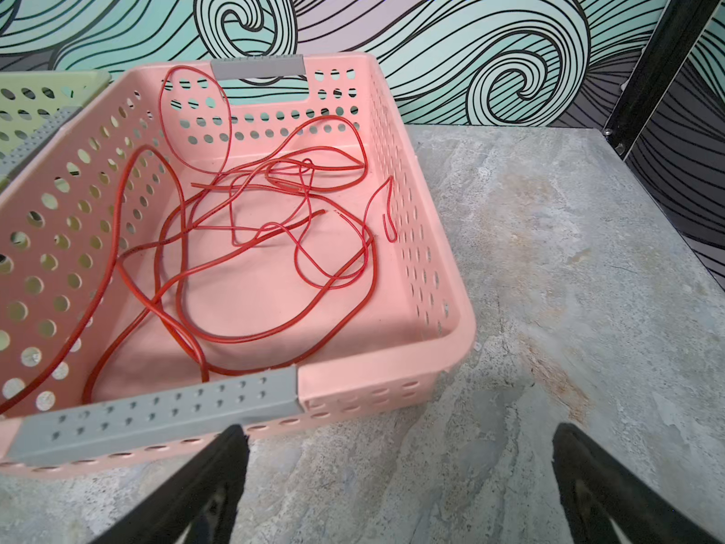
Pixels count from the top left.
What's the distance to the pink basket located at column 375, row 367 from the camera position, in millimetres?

Around 112 mm.

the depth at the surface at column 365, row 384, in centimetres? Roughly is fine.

Around 11 cm.

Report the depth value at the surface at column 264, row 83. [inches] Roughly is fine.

Around 12 in.

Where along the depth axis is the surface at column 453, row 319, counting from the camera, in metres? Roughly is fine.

Around 0.13 m.

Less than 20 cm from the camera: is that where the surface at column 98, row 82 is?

No.

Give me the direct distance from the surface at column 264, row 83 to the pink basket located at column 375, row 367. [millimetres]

Around 290 mm.

